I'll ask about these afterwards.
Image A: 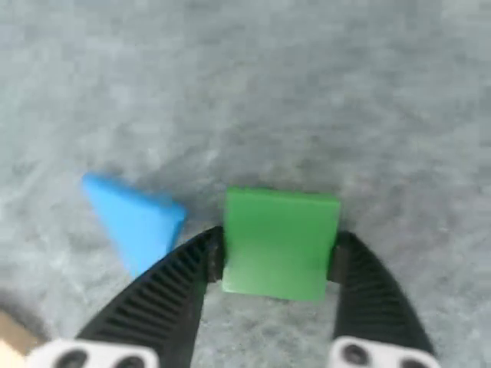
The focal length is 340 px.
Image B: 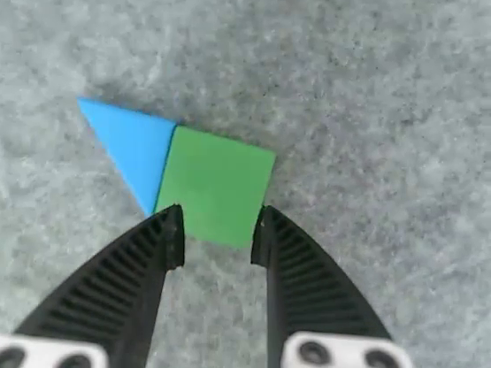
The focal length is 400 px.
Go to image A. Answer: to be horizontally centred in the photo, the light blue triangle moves right.
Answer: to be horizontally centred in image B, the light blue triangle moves right.
